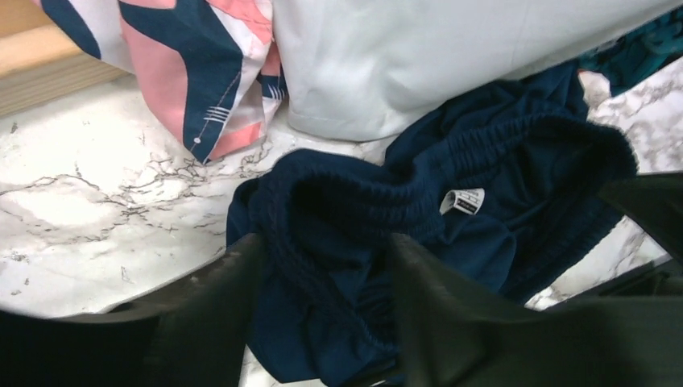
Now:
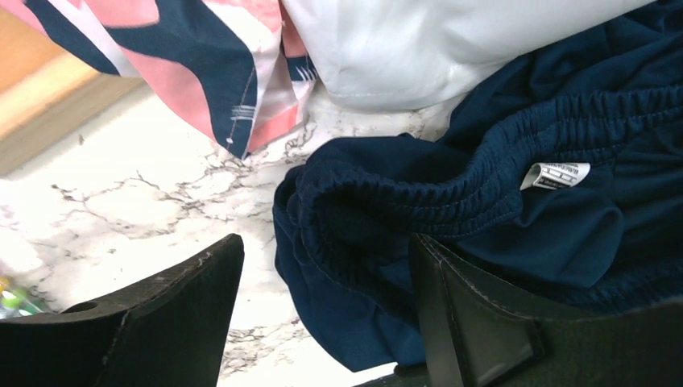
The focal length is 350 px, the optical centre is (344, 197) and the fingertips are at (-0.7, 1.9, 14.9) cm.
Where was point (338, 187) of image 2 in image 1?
[314, 176]
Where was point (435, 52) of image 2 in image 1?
[378, 95]
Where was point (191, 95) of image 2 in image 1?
[174, 87]
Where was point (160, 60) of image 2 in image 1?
[160, 44]
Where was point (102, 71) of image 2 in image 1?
[85, 50]
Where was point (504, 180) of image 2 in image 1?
[432, 198]
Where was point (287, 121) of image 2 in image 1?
[249, 135]
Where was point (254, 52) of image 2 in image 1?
[245, 56]
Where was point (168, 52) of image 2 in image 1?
[171, 38]
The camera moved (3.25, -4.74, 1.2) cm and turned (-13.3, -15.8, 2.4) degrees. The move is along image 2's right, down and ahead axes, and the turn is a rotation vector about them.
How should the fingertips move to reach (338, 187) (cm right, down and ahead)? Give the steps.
Same point in image 1: (314, 176)
Lens distortion: small
With the camera's turn undone = (314, 176) rotated by (13.3, 15.8, -2.4) degrees = (410, 90)
Disparity in y = 90 - 187 = -97 px
Pixels from centre = 90 - 197 = -107 px
Depth = (focal length * move down - pixels from centre * move ahead) / disparity = (350 * (-4.74) - (-107) * 1.2) / (-97) = (-1659 - (-128.4)) / (-97) = -1530.6 / (-97) = 15.8 cm
Right of the camera = (x - centre x) * depth / focal length = (338 - 344) * 15.8 / 350 = -0.3 cm
Down from the camera = (y - centre y) * depth / focal length = (187 - 197) * 15.8 / 350 = -0.5 cm
From the fingertips = (right, down, depth) - fingertips = (-0.3, -0.5, 15.8) - (-0.7, 1.9, 14.9) = (0.4, -2.4, 0.9) cm
Between the fingers? no
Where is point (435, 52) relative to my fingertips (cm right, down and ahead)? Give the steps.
Same point in image 1: (378, 95)
Lens distortion: small
With the camera's turn undone = (378, 95) rotated by (13.3, 15.8, -2.4) degrees = (484, -17)
Disparity in y = -17 - 52 = -69 px
Pixels from centre = -17 - 197 = -214 px
Depth = (focal length * move down - pixels from centre * move ahead) / disparity = (350 * (-4.74) - (-214) * 1.2) / (-69) = (-1659 - (-256.8)) / (-69) = -1402.2 / (-69) = 20.3 cm
Right of the camera = (x - centre x) * depth / focal length = (435 - 344) * 20.3 / 350 = 5.3 cm
Down from the camera = (y - centre y) * depth / focal length = (52 - 197) * 20.3 / 350 = -8.4 cm
From the fingertips = (right, down, depth) - fingertips = (5.3, -8.4, 20.3) - (-0.7, 1.9, 14.9) = (6.0, -10.3, 5.4) cm
Between the fingers? no
